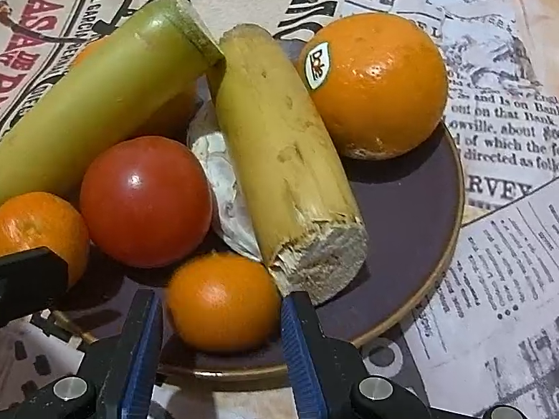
- How far from the camera would you say the dark plate is? Use centimetres.
- 16.9 centimetres.
- Tell me the distance between the camera and the tomato @ (145, 197). Use centimetres.
- 14.4 centimetres.
- Do you know how wide the tomato @ (145, 197) is? Use centimetres.
- 4.5 centimetres.
- Between the dark plate @ (411, 200) and the tomato @ (145, 197), how far is it? Use centimetres.
- 10.5 centimetres.
